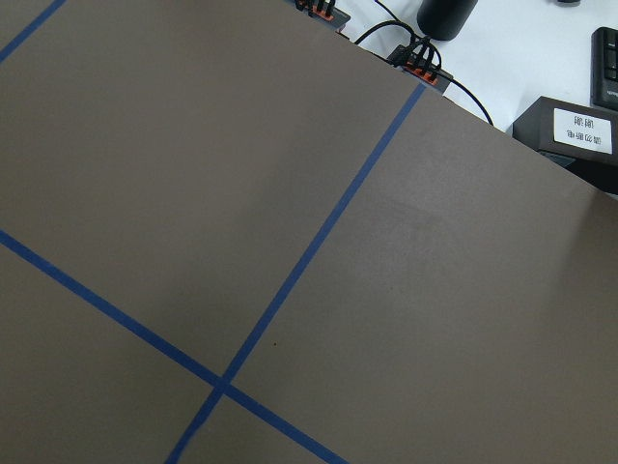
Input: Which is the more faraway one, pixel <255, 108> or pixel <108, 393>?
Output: pixel <255, 108>
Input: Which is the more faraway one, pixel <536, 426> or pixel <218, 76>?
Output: pixel <218, 76>
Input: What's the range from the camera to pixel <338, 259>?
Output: approximately 0.46 meters
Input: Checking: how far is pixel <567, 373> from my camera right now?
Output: approximately 0.45 meters
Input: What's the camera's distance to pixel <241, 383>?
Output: approximately 0.41 meters
